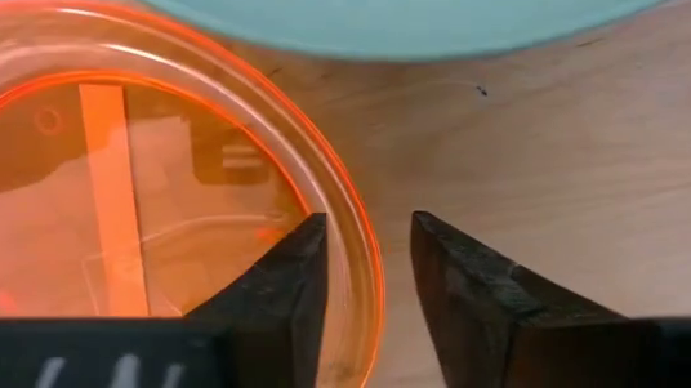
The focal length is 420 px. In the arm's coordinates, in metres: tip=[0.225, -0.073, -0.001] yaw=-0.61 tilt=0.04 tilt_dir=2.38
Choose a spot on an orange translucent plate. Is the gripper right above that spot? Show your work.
Orange translucent plate: at (107, 194)
Going straight down, the gripper lands at: (366, 214)
Gap right in the picture ~ -0.079 m
Gap up in the picture ~ 0.002 m
Picture right, in the arm's axes = (cos(yaw), sin(yaw)) = (cos(-0.61), sin(-0.61)) = (0.820, -0.573)
Picture up, in the arm's axes = (-sin(yaw), cos(yaw)) = (0.573, 0.820)
Move = gap right * picture right + gap up * picture up = -0.079 * (0.820, -0.573) + 0.002 * (0.573, 0.820) = (-0.064, 0.047) m
Target = tip + move = (0.225, -0.073) + (-0.064, 0.047) = (0.161, -0.026) m
Distance to move = sqrt((-0.064)**2 + 0.047**2) = 0.079 m
Lined up (within 0.02 m)? 0.079 >= 0.02, so no
